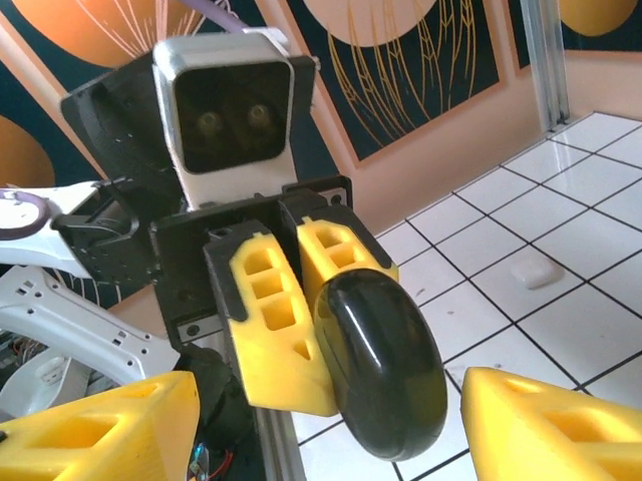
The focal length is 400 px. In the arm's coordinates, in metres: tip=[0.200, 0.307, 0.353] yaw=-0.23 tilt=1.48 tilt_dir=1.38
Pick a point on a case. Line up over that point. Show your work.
Case: at (386, 366)
Where the gripper would land: (348, 417)
Gap right in the picture ≈ 0.014 m
Gap up in the picture ≈ 0.001 m
Picture right, in the arm's axes = (cos(yaw), sin(yaw)) = (cos(-0.23), sin(-0.23)) = (0.974, -0.228)
Picture up, in the arm's axes = (-sin(yaw), cos(yaw)) = (0.228, 0.974)
Move = gap right · picture right + gap up · picture up = 0.014 · (0.974, -0.228) + 0.001 · (0.228, 0.974) = (0.014, -0.002) m
Goal = tip + move = (0.200, 0.307) + (0.014, -0.002) = (0.214, 0.305) m
Length of the move = √(0.014² + (-0.002)²) = 0.014 m
Lined up before moving (within 0.02 m)? 0.014 < 0.02, so yes
